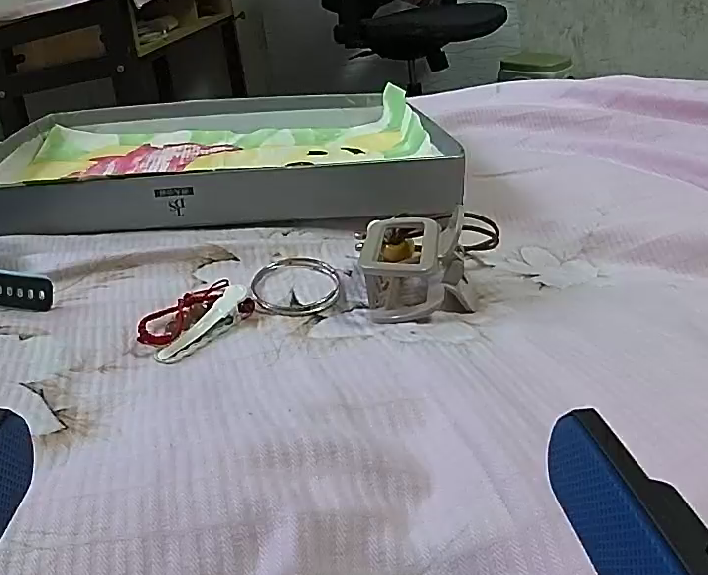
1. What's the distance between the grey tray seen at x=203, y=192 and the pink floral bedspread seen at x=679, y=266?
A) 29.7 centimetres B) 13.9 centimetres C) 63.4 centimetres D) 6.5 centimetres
A) 29.7 centimetres
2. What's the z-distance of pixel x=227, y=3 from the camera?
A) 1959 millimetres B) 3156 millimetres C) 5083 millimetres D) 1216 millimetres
A) 1959 millimetres
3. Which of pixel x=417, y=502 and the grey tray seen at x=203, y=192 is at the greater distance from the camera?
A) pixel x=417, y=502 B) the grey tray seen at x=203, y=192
B) the grey tray seen at x=203, y=192
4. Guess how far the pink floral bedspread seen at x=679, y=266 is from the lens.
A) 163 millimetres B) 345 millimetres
B) 345 millimetres
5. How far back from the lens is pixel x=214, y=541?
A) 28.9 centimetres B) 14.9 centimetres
B) 14.9 centimetres
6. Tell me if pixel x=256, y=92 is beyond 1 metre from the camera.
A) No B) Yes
B) Yes
